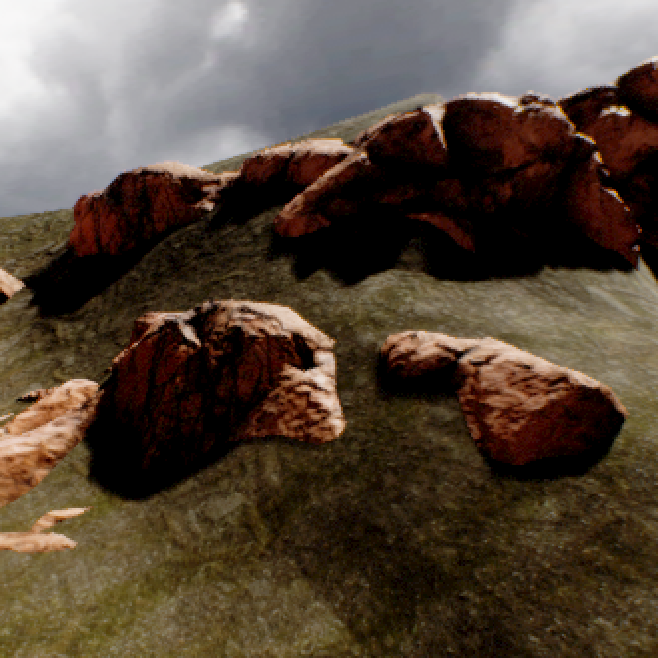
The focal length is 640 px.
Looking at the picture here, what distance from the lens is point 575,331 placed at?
56.3 ft

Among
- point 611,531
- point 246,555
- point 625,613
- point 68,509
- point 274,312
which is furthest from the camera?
point 274,312

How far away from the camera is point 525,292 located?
62.0 ft

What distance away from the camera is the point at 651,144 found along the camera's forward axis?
28.5m

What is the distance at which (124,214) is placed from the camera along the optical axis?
2671 cm

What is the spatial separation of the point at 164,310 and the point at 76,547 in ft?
34.0

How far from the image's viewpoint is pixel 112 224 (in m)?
26.8

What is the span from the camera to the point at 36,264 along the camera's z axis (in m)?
30.4

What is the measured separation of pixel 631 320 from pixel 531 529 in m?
9.80

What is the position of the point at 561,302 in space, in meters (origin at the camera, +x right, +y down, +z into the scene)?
(6.10, -0.64, 18.92)

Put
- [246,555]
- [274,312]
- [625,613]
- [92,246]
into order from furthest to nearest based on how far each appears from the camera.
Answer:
[92,246] > [274,312] > [246,555] > [625,613]

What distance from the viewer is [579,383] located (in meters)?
13.0

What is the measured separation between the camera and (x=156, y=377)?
15976 millimetres

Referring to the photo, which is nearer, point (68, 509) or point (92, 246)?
point (68, 509)

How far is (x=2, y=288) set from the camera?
25.9m

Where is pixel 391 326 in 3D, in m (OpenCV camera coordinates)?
(1.44, -0.02, 16.70)

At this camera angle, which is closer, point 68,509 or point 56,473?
point 68,509

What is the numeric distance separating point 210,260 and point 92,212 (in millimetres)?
8766

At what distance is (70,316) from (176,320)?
8.65 m

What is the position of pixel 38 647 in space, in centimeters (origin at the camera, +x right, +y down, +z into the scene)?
(-496, 545, 985)

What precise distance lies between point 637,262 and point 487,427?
12.9 meters

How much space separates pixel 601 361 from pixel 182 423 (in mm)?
9602

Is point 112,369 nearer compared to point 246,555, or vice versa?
point 246,555
